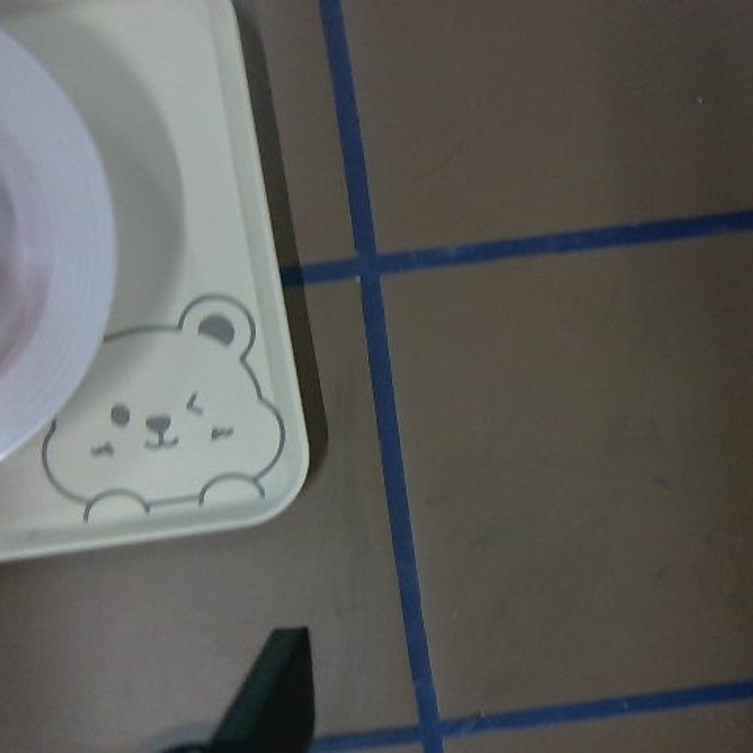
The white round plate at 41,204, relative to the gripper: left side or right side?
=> Left.
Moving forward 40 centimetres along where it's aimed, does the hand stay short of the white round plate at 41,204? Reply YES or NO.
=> NO.
